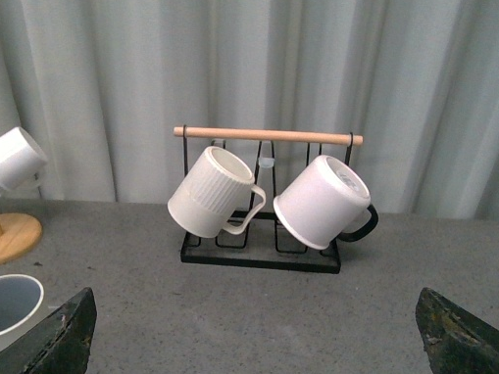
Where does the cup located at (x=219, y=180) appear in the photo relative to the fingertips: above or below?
The cup located at (x=219, y=180) appears above the fingertips in the photo.
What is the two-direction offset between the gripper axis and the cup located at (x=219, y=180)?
Shift 0.006 m left and 0.136 m down.
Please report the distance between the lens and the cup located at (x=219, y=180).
Around 0.473 m.
